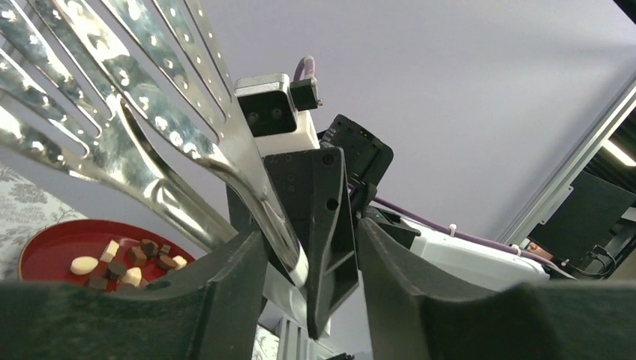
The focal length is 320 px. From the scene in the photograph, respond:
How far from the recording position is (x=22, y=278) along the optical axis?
1.254 feet

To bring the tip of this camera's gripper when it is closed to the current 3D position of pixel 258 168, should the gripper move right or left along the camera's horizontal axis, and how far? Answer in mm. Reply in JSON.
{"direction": "left", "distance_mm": 20}

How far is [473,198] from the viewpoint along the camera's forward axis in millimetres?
729

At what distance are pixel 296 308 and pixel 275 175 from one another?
104 millimetres

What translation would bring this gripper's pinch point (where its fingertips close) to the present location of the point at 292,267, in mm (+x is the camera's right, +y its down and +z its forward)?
(-11, 23, 10)

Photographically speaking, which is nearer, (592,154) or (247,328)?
(247,328)

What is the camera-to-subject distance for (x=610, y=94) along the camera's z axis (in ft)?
2.318

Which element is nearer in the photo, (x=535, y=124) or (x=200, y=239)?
(x=200, y=239)

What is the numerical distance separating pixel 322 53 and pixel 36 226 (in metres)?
0.579

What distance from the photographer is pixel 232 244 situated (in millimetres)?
107

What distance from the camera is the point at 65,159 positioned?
0.075 m

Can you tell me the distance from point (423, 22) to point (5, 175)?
82.2 centimetres

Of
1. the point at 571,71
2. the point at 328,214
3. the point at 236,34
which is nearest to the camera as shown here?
the point at 328,214

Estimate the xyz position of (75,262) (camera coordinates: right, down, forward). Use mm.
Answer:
(-357, 116, 466)

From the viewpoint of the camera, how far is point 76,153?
7.6 cm

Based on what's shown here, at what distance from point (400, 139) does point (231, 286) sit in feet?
2.118

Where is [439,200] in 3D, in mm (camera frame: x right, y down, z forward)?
(268, 38, 723)

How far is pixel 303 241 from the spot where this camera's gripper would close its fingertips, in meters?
0.088

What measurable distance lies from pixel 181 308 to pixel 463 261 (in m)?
0.364

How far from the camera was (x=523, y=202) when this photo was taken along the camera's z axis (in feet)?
2.439

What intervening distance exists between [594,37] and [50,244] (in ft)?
3.548

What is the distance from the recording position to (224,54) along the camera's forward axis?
647 mm

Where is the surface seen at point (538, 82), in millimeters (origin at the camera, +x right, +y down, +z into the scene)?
(472, -219, 688)

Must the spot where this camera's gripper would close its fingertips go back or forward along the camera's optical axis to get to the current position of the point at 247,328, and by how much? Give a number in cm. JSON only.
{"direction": "back", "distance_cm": 3.5}

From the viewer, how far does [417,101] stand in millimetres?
680

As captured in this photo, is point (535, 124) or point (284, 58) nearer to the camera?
point (284, 58)

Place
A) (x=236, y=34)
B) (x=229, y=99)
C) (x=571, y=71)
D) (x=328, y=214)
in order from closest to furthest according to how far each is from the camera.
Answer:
(x=229, y=99)
(x=328, y=214)
(x=236, y=34)
(x=571, y=71)
